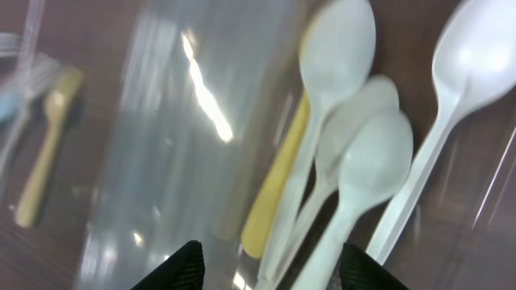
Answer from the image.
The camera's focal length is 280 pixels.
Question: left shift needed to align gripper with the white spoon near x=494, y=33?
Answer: nope

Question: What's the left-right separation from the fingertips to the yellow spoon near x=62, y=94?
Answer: left: 19.2cm

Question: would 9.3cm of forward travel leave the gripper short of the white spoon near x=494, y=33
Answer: nope

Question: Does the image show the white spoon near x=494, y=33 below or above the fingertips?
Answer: above

